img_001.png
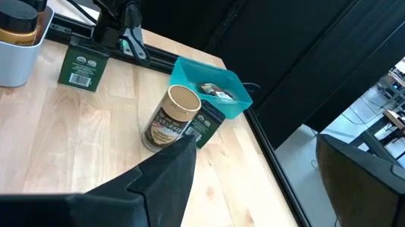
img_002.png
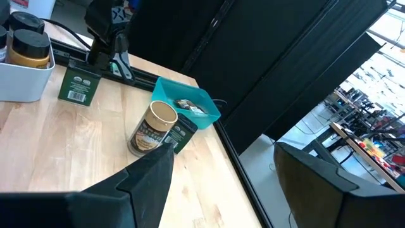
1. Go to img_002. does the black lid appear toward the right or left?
Left.
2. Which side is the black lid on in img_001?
Left.
